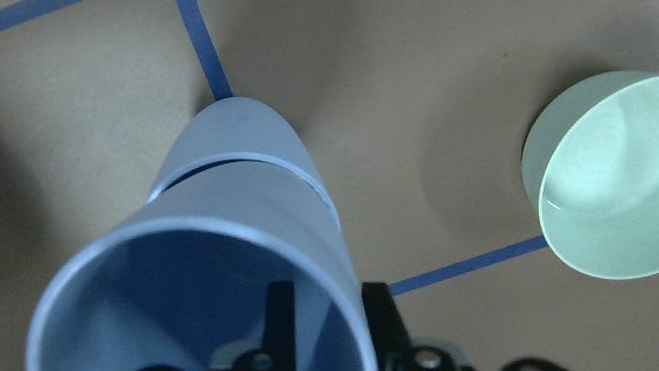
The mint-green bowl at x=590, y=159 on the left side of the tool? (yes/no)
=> no
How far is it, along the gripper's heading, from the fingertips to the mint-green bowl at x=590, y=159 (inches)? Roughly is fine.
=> around 6 inches
